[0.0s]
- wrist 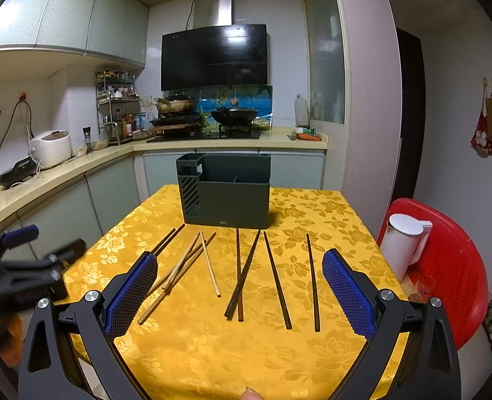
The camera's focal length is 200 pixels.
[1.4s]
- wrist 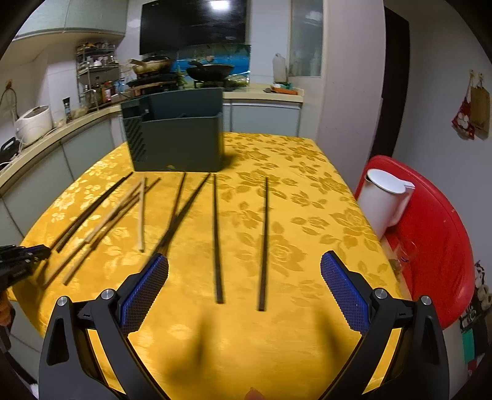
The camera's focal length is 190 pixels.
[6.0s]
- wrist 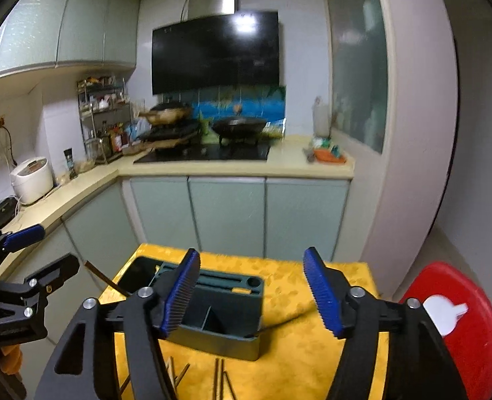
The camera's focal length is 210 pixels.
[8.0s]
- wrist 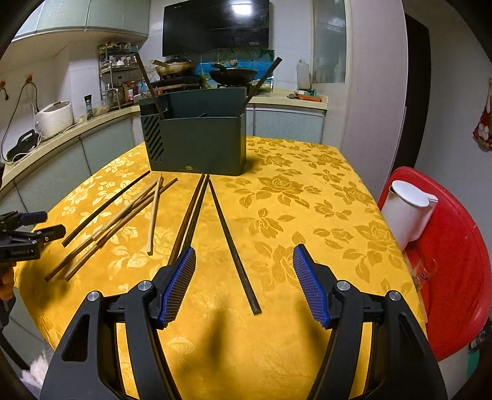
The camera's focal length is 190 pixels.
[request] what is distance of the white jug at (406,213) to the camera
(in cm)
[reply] 35.3
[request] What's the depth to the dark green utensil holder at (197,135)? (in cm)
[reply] 32.1
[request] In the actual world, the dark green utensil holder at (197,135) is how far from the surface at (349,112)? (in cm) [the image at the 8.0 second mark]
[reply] 63.9
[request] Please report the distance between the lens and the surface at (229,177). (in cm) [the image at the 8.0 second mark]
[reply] 35.5
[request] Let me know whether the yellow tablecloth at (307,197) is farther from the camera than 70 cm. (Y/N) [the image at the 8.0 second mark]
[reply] N.
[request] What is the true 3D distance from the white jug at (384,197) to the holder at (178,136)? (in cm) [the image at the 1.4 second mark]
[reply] 52.4
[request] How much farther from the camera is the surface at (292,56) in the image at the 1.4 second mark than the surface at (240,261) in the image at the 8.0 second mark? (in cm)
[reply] 84.3
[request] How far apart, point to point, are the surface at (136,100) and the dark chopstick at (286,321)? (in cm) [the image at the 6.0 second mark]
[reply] 168.9
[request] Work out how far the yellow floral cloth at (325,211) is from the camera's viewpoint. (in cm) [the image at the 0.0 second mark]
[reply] 55.4
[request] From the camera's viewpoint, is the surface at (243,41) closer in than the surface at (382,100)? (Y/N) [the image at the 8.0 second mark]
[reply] N.
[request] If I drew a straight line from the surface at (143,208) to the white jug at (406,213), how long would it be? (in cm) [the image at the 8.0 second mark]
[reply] 58.3
